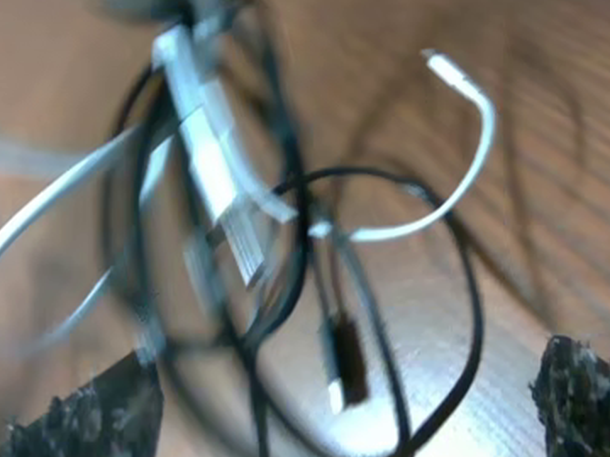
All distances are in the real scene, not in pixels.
A straight line from the point at (571, 154) to the point at (404, 146) would be 8 cm long.
Between the point at (97, 293) and the point at (561, 148), the nearer to the camera turns out to be the point at (561, 148).
The real-world distance between the point at (561, 148) and the point at (400, 334) is approximately 11 cm.
The nearer to the camera, of the point at (571, 154) and the point at (404, 146), is the point at (571, 154).
In camera coordinates, the point at (400, 334) has a depth of 26 cm.
Of the point at (427, 352) and the point at (580, 386), the one in front from the camera's view is the point at (580, 386).
The distance from the point at (580, 386) to the point at (97, 293) is 38 cm.
